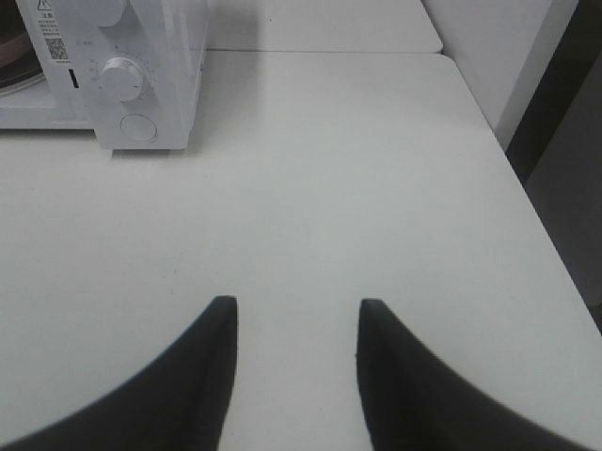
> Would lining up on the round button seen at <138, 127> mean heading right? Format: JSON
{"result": false}
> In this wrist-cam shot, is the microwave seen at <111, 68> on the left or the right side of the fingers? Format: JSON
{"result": "left"}
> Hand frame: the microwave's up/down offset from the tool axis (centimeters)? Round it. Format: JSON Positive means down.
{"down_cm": -4}
